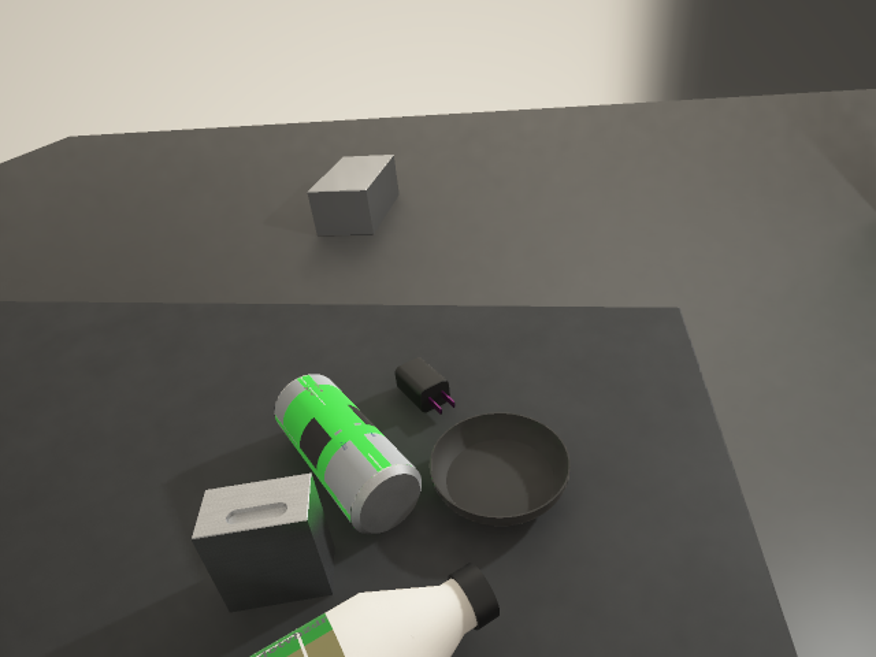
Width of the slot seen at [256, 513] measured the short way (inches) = 0.4
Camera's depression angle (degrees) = 33
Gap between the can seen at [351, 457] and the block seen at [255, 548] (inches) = 0.5
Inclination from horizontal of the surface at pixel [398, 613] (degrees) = 24
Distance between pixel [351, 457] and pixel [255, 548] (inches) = 3.1
